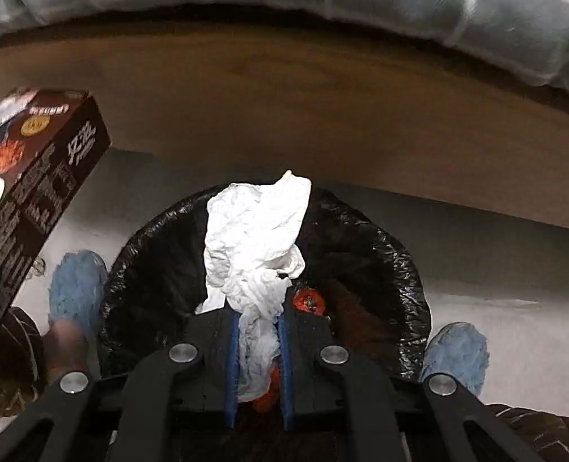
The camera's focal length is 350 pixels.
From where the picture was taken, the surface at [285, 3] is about 110 mm away.
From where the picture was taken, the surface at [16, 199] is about 135 mm away.
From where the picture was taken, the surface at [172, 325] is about 371 mm away.
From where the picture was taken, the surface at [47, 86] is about 205 mm away.
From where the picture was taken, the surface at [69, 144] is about 166 mm away.
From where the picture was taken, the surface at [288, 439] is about 313 mm away.
